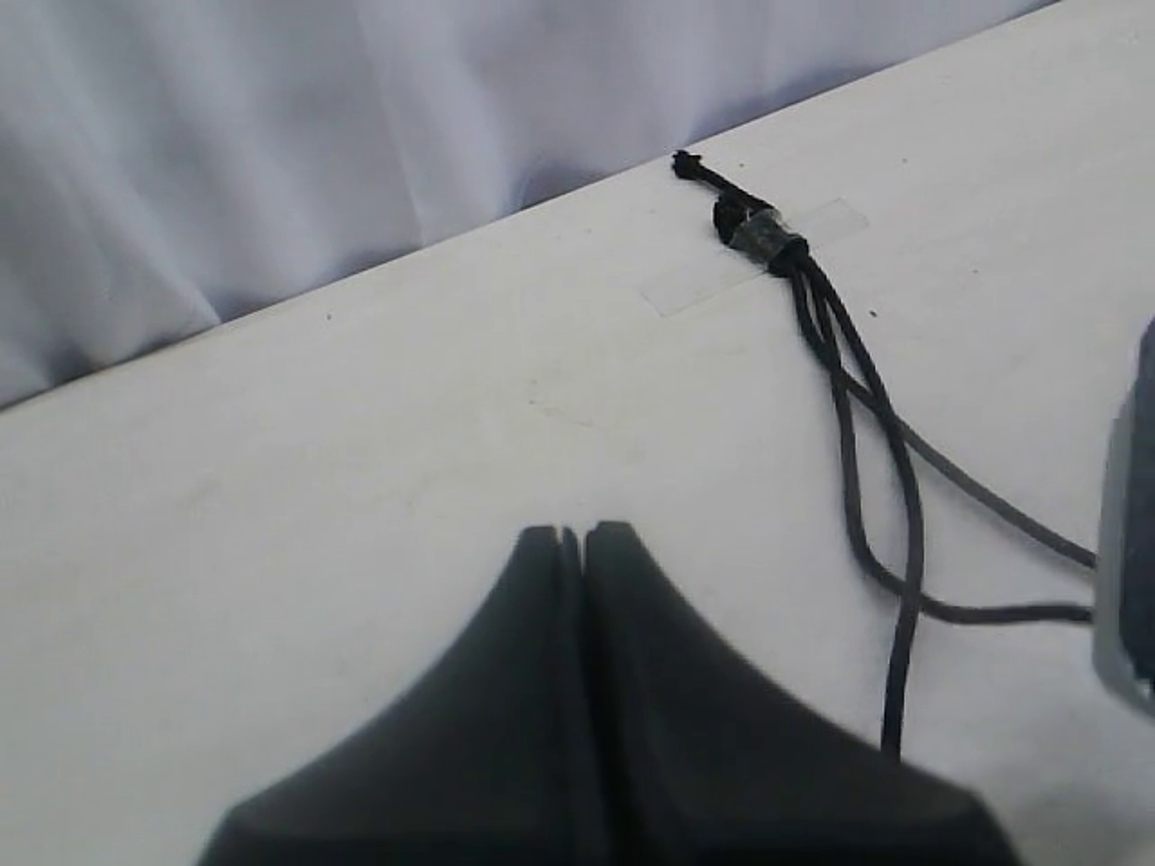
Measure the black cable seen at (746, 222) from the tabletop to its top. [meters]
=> Approximately 0.016 m.
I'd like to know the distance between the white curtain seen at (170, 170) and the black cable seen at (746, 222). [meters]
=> Approximately 0.322 m.
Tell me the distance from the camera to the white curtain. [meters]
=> Approximately 0.479 m.
